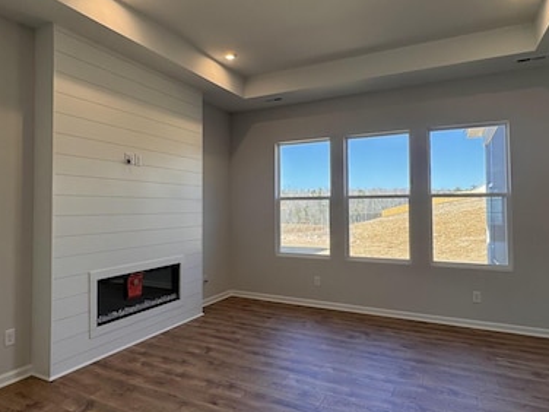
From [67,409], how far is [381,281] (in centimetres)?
376

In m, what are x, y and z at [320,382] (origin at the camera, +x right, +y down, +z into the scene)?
(0.34, 1.40, 3.05)

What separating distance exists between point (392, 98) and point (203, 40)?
2499 millimetres

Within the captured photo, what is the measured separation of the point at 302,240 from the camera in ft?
18.0

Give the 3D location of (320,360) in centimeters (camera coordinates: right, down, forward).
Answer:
(39, 139, 347)

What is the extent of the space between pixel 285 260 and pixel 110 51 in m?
3.55

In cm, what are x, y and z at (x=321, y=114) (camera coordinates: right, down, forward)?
(63, -129, 529)

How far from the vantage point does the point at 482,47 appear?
3.98m

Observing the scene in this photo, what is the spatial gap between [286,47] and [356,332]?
128 inches

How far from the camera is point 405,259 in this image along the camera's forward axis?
16.0ft

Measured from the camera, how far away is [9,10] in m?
2.66

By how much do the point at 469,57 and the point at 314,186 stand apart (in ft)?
7.77

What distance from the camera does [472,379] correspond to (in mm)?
3185

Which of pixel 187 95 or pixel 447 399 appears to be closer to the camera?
pixel 447 399

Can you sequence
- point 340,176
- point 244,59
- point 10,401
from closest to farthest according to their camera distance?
point 10,401, point 244,59, point 340,176

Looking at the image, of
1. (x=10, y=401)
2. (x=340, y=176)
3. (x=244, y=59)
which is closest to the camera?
(x=10, y=401)

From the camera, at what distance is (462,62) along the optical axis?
4064 mm

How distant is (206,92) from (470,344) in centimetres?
414

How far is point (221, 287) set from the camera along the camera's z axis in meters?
5.62

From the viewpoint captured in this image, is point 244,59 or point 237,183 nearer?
point 244,59

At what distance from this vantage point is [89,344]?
320 centimetres

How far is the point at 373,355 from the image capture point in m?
3.60

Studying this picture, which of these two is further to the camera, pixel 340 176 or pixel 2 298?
pixel 340 176
